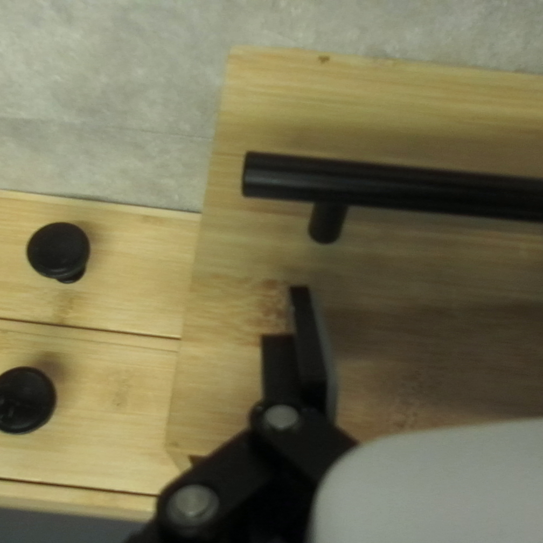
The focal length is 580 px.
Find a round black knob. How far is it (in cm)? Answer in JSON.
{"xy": [58, 245], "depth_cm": 29.0}
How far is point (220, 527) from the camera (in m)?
0.097
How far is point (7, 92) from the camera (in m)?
0.250
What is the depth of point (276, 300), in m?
0.173
